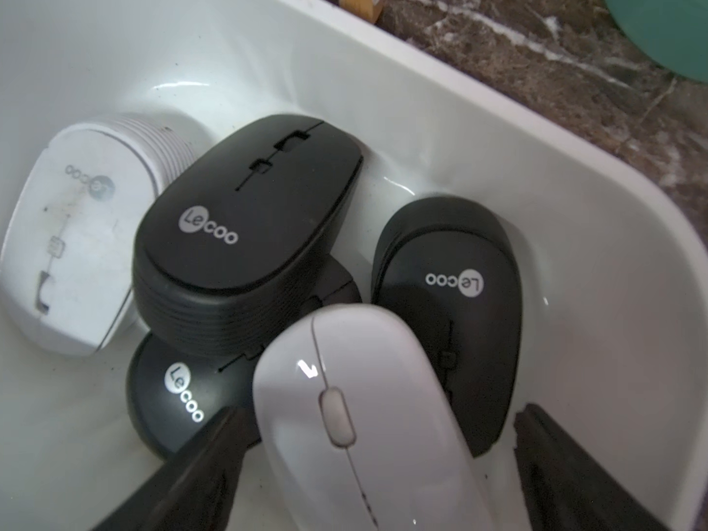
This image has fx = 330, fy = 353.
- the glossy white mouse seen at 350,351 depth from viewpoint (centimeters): 9.5
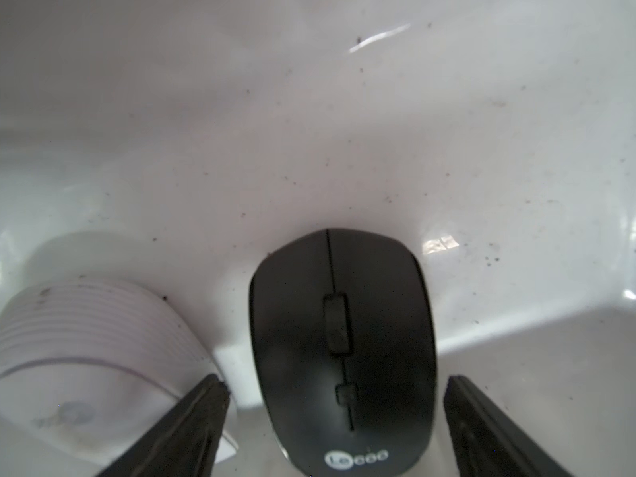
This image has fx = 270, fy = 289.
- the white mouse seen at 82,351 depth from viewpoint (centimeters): 7.5
